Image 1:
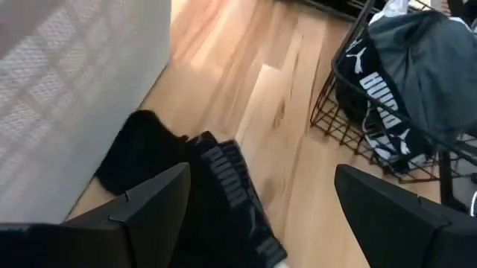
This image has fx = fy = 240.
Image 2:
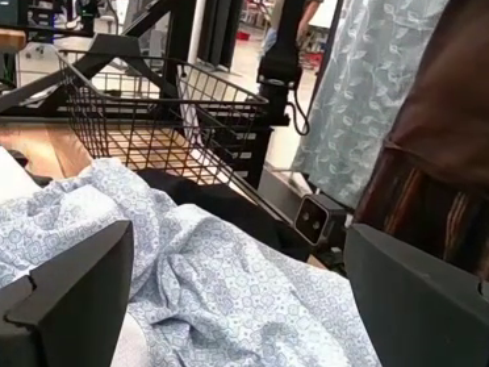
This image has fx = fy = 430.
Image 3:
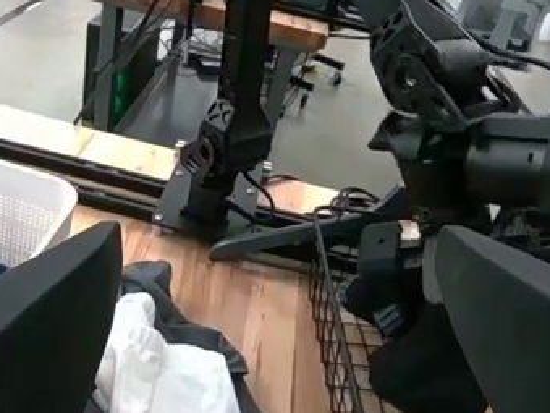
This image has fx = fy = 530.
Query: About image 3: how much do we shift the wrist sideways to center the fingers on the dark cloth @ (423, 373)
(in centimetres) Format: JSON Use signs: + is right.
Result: {"right_cm": 16.6}
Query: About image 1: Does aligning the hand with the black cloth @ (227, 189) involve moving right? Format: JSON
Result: {"result": false}
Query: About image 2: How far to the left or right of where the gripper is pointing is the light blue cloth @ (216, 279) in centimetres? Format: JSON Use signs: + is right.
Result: {"right_cm": -0.3}
